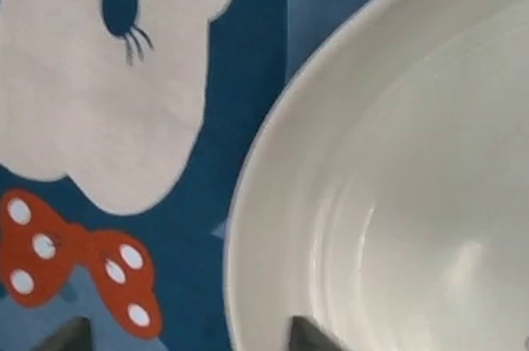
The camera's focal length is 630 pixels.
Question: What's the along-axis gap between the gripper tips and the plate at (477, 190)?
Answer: 0.028 m ahead.

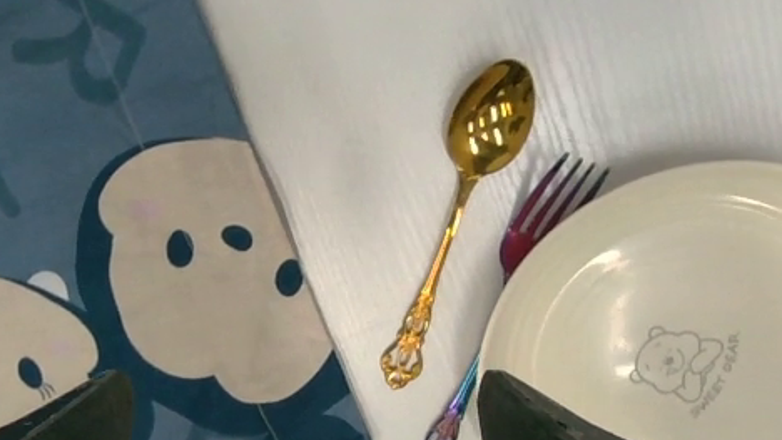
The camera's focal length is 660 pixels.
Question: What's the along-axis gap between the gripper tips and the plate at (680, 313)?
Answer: 0.108 m ahead.

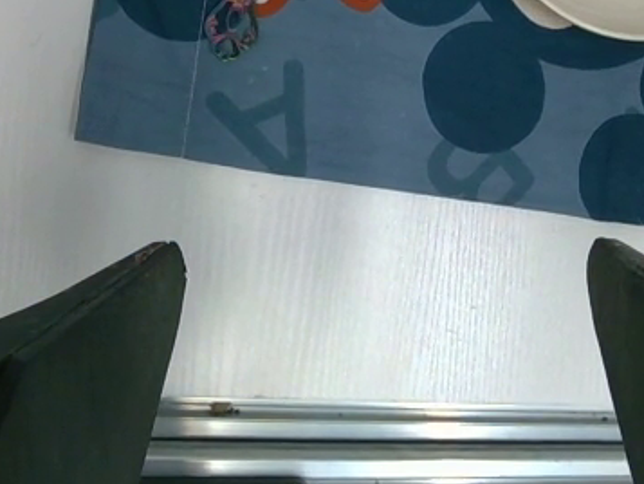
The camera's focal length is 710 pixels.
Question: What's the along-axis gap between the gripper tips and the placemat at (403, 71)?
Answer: 0.196 m ahead.

